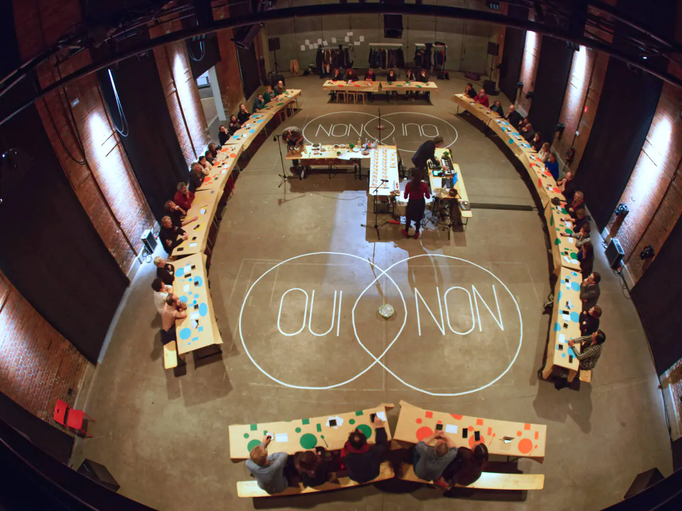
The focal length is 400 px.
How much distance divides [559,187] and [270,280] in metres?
8.23

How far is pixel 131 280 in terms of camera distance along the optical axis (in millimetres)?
9817

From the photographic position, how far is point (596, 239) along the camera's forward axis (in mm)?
10251

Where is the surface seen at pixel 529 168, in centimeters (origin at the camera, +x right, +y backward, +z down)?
(568, -1185, -262)

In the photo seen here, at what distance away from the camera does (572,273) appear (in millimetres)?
8487

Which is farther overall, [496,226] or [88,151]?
[496,226]

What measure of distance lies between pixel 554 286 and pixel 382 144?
26.6 ft

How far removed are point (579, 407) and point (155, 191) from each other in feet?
36.3

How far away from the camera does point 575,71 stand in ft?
39.3

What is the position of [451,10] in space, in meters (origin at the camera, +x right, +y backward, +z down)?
(1.19, -4.29, -2.66)

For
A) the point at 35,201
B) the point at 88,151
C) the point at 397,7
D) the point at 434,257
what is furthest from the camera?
the point at 434,257

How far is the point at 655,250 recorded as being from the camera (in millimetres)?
8014

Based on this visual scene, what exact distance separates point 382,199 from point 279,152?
500 cm

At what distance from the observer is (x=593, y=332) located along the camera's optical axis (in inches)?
287

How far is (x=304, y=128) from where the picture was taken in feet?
52.9

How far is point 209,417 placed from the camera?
7276 millimetres

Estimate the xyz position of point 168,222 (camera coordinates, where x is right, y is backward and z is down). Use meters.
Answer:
(-4.04, -9.46, -0.78)

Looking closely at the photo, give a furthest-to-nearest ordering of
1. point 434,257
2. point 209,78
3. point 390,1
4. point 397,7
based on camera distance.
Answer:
point 209,78 → point 434,257 → point 390,1 → point 397,7

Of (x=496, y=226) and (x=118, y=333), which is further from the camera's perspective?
(x=496, y=226)

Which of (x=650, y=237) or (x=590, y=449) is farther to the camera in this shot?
(x=650, y=237)

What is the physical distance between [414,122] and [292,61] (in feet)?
29.4

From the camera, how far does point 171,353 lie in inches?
307

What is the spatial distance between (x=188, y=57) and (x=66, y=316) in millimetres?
9498
